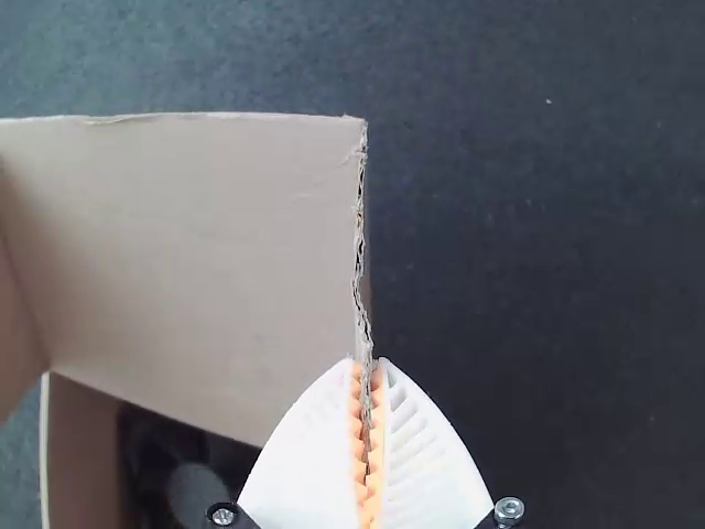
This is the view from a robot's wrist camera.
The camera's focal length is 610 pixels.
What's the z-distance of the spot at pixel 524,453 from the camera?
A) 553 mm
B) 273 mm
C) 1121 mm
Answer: B) 273 mm
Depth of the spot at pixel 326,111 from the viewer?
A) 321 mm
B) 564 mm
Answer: A) 321 mm
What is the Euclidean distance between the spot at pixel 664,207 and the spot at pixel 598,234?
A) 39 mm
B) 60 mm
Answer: A) 39 mm
